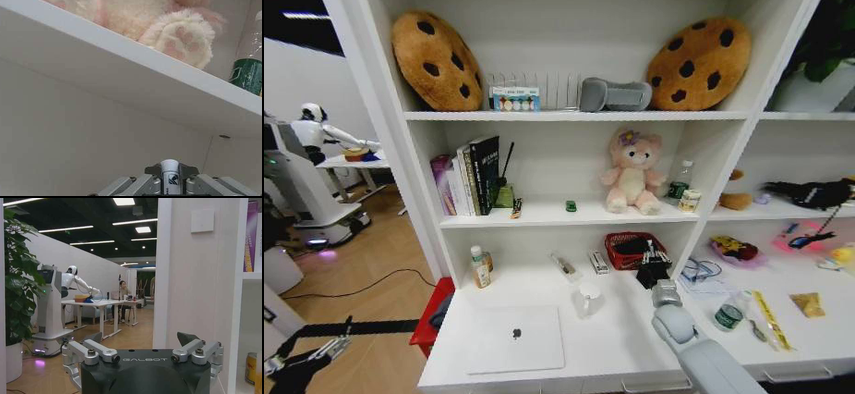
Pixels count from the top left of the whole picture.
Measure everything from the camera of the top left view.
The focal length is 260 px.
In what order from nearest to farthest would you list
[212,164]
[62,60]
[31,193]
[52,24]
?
[52,24] < [62,60] < [31,193] < [212,164]

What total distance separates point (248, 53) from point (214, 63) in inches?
5.42

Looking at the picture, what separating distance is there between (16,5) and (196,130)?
367mm

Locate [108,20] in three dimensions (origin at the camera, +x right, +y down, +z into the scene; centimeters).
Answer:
(-2.6, -9.3, 32.3)

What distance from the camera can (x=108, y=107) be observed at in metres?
0.453

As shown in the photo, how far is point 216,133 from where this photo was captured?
0.436 meters

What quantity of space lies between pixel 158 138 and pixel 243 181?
0.164 m

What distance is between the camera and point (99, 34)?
0.219m

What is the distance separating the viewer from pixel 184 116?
1.243ft

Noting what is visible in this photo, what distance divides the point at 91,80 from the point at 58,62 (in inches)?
2.02

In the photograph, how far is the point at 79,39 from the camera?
0.718 ft

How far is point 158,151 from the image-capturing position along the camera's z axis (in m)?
0.463

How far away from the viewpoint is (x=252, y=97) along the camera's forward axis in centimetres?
24.4

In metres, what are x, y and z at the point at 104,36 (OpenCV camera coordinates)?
(-0.021, -0.051, 0.220)

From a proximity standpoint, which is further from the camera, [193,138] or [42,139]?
[193,138]

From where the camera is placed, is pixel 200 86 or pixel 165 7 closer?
pixel 200 86

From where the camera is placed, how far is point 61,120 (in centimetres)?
43.5
